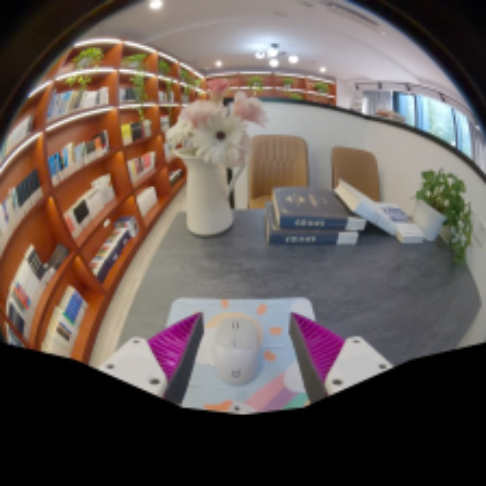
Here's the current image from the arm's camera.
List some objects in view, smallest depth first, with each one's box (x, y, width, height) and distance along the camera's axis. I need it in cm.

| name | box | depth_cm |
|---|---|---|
| light blue mouse pad | [167, 297, 148, 115] | 20.5 |
| white computer mouse | [213, 319, 47, 65] | 22.3 |
| pink flower | [208, 78, 22, 24] | 26.2 |
| pink flower | [180, 100, 41, 28] | 27.0 |
| pink flower | [232, 91, 35, 35] | 29.8 |
| white daisy flower | [193, 113, 52, 54] | 33.1 |
| white daisy flower | [165, 119, 28, 29] | 33.9 |
| dark blue book | [267, 202, 91, 43] | 43.6 |
| dark blue book | [271, 187, 96, 45] | 45.4 |
| brown leather chair | [332, 145, 48, 57] | 96.1 |
| brown leather chair | [247, 135, 61, 73] | 119.0 |
| green potted plant | [247, 76, 16, 19] | 316.1 |

